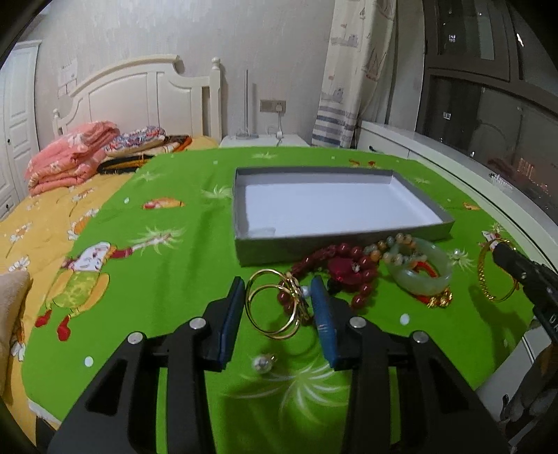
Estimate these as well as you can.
- the grey tray near (349, 241) distance from lens (inches): 7.9
- farther item, the spot at (229, 133) vs the spot at (169, 170): spot at (229, 133)
- depth reading for the spot at (332, 186) (inches): 13.4
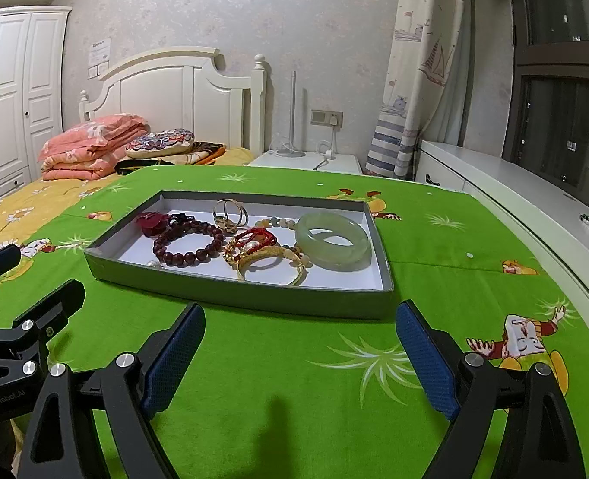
- the white floor near (136, 231) distance from lens (inches): 11.7
- farther item, the spot at (351, 62) vs the spot at (210, 216): spot at (351, 62)
- depth reading for the spot at (256, 354) (inches): 6.8
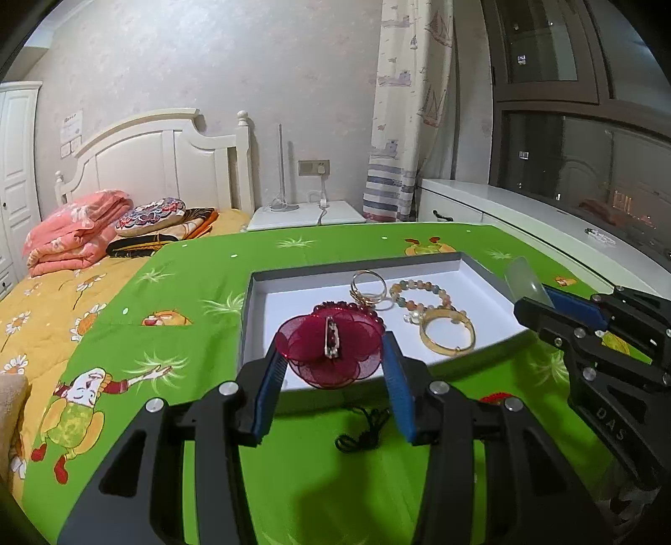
- the dark red flower brooch near (332, 350) distance from lens (inches): 4.0
- farther item, the grey tray near (247, 302) vs the white nightstand near (306, 214): white nightstand
- depth reading for the green cartoon-print cloth near (167, 336) (inches): 9.1
